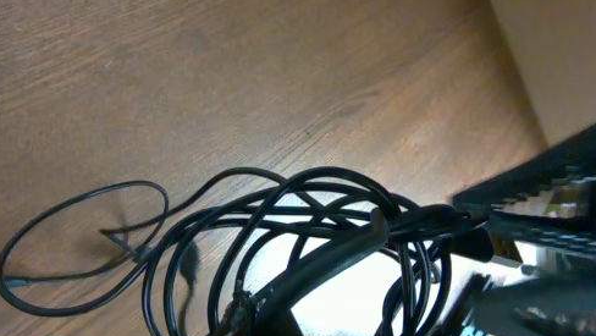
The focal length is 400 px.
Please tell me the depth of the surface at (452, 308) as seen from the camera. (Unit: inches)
Approx. 22.4 inches.

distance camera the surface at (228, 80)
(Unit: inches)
Approx. 15.6 inches.

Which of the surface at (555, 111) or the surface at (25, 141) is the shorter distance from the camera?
The surface at (25, 141).

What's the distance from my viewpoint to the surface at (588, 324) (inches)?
Approx. 5.1 inches.

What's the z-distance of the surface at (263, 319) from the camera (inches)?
Approx. 3.2 inches.

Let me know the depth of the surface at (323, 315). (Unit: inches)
Approx. 17.0 inches.

